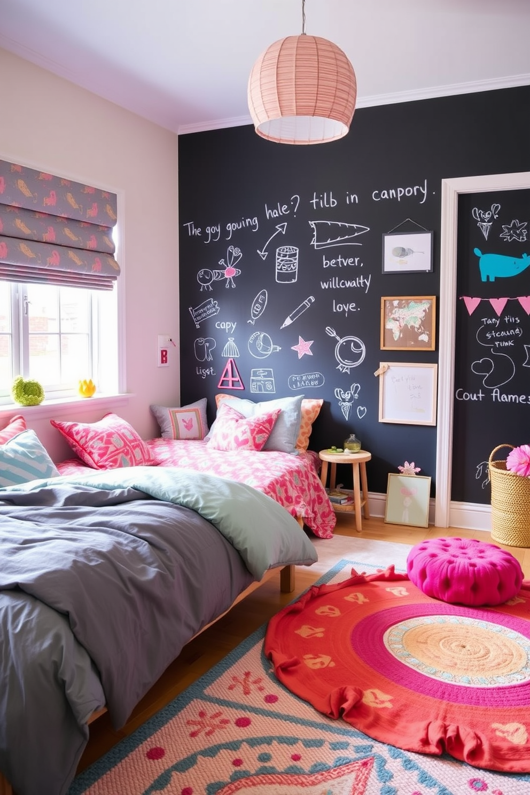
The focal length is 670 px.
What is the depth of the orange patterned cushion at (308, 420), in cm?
461.3
